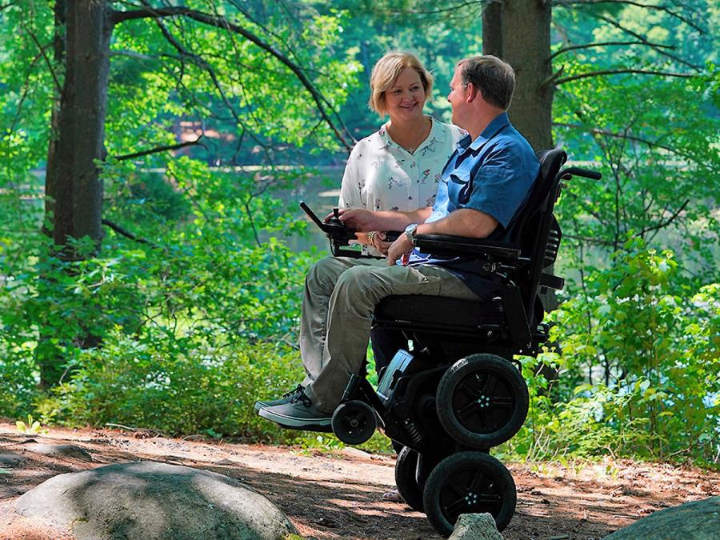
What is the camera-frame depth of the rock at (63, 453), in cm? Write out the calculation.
Opposite edges: (27, 447), (91, 455)
Actual size across the line of sight ≈ 27.0 cm
Size in the image = √((91 - 27)² + (455 - 447)²) = 64 px
Focal length ≈ 1990 px
Distance from the camera = focal length · actual size / size in the image = 1990 · 27.0 / 64 = 839.5 cm
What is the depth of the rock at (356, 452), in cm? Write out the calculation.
Opposite edges: (341, 450), (370, 457)
Actual size across the line of sight ≈ 17.9 cm
Size in the image = √((370 - 341)² + (457 - 450)²) = 30 px
Distance from the camera = focal length · actual size / size in the image = 1990 · 17.9 / 30 = 1187.4 cm
